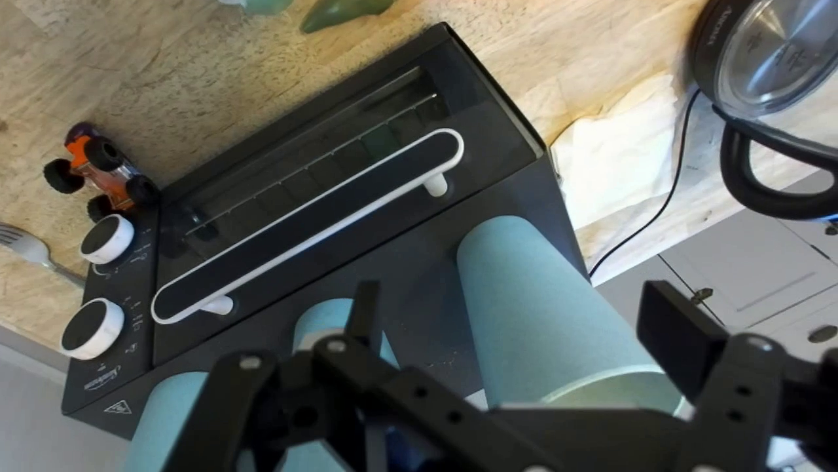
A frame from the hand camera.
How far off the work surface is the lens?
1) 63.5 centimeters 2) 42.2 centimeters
2

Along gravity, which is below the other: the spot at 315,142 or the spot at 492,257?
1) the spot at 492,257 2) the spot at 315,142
2

